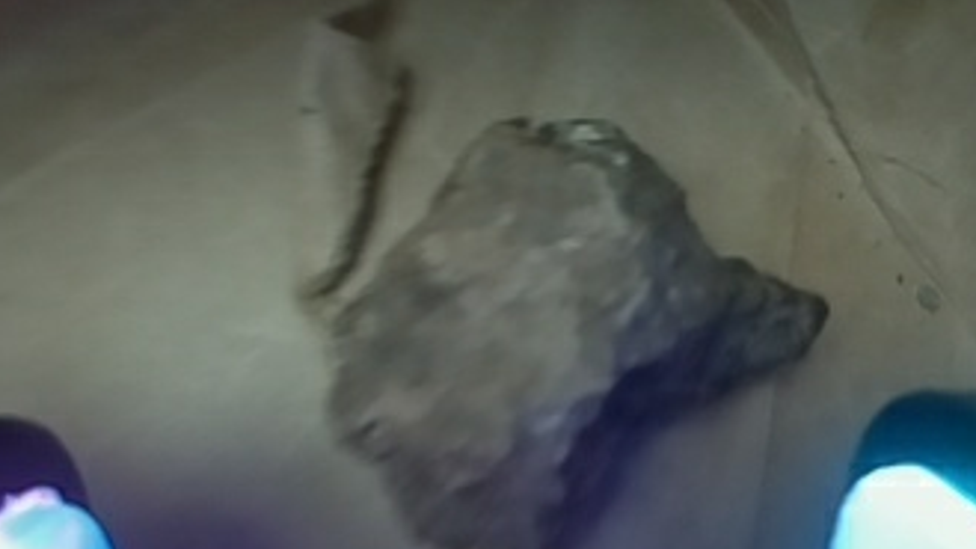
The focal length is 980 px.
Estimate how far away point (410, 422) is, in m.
0.069
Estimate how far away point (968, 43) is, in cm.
9.7
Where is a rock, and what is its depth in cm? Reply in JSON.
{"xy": [556, 310], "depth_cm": 7.0}
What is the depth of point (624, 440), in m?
0.092
